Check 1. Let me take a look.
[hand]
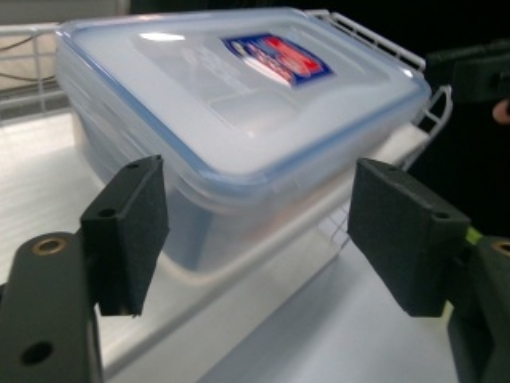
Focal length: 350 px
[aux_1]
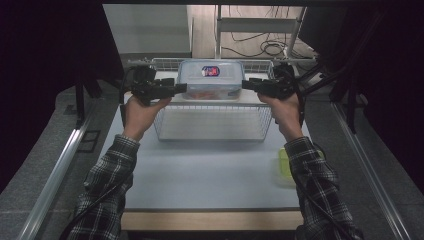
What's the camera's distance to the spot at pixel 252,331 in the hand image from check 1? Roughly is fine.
Approximately 35 cm

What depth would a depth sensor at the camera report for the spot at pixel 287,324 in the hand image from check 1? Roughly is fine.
Approximately 38 cm

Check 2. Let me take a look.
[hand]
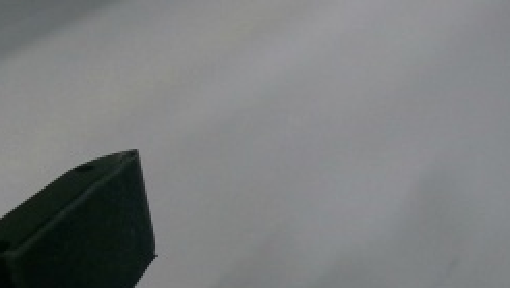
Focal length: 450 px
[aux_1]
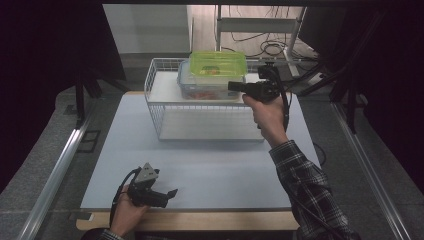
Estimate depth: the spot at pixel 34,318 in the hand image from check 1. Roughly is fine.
Approximately 5 cm

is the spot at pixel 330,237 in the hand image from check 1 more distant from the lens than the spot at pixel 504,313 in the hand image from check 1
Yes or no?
Yes

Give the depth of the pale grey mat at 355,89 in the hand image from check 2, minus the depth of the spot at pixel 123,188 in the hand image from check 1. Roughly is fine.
8 cm

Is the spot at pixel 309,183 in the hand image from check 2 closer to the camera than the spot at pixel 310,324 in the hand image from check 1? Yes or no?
Yes

